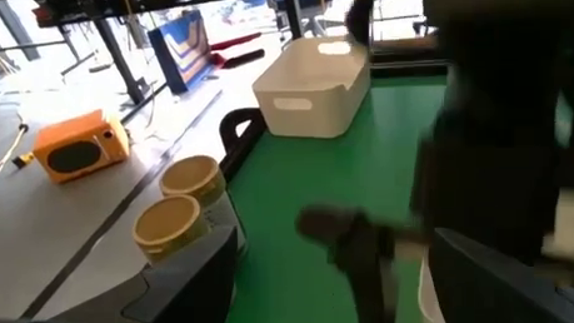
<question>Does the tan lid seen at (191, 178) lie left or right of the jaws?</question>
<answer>left</answer>
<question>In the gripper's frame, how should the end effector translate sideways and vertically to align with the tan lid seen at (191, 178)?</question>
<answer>left: 11.2 centimetres and down: 7.9 centimetres</answer>
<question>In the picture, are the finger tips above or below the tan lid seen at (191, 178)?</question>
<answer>below</answer>
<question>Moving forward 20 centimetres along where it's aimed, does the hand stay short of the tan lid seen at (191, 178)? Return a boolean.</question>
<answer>true</answer>
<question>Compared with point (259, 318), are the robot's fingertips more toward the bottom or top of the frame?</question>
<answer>top</answer>
